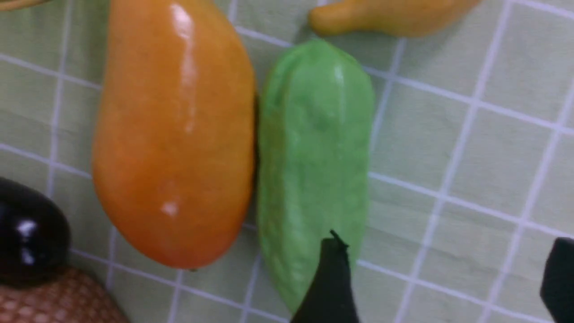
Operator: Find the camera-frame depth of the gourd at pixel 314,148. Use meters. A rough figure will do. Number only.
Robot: 0.17
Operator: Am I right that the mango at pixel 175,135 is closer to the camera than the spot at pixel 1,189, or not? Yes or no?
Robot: Yes.
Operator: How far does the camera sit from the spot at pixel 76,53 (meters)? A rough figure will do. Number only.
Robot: 0.22
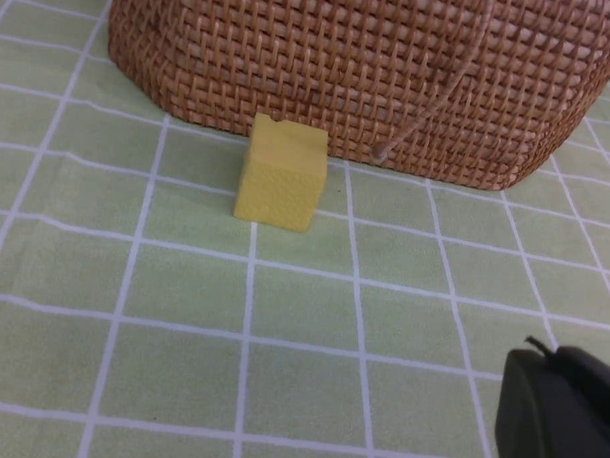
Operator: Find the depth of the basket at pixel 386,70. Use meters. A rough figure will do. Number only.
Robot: 0.28
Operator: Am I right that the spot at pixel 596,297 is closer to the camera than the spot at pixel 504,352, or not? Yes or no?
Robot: No.
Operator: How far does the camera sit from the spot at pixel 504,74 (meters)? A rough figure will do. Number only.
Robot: 0.28
